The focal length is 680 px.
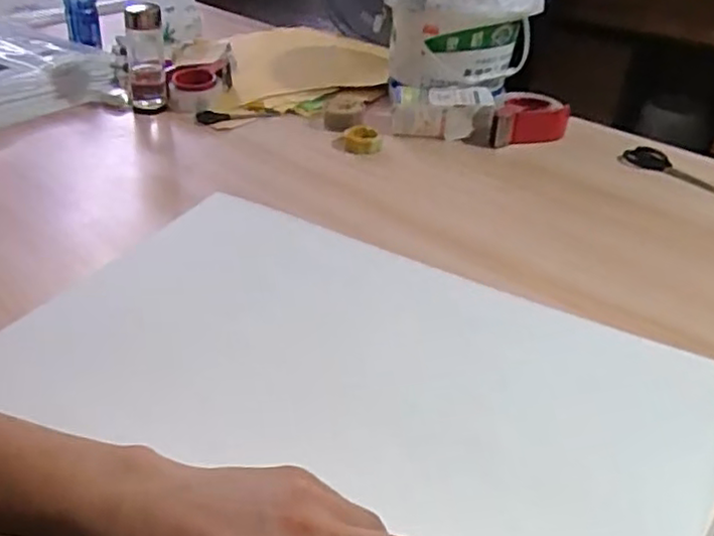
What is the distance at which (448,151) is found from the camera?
1177 mm

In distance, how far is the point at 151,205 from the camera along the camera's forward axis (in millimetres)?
959

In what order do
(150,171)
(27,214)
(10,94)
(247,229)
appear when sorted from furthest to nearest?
(10,94), (150,171), (27,214), (247,229)

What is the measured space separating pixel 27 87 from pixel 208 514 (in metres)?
1.110

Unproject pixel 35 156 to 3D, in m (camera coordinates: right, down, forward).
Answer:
(-0.526, -0.183, 1.051)

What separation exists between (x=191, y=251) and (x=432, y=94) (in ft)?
2.357

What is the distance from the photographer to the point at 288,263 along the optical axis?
0.624 metres

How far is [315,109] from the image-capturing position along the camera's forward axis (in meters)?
1.275

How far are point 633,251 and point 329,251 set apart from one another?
50.6 cm

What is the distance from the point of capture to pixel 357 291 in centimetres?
61.2

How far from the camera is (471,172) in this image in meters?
1.113

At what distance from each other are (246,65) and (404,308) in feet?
3.274

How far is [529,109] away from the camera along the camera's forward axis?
122.8 cm

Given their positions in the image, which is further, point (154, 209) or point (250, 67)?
point (250, 67)

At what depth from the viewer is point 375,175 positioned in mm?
1102

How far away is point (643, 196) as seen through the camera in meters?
1.098

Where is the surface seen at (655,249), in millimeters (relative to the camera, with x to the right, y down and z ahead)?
(397, -26, 965)

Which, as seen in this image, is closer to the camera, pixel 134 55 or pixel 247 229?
pixel 247 229

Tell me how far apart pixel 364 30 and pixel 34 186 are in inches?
40.59

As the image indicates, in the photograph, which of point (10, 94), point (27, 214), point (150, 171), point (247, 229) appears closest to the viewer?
point (247, 229)

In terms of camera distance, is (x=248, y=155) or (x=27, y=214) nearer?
(x=27, y=214)

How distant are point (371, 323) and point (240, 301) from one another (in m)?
0.117

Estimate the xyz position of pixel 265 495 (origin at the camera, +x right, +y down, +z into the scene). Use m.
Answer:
(-0.047, 0.115, 0.342)
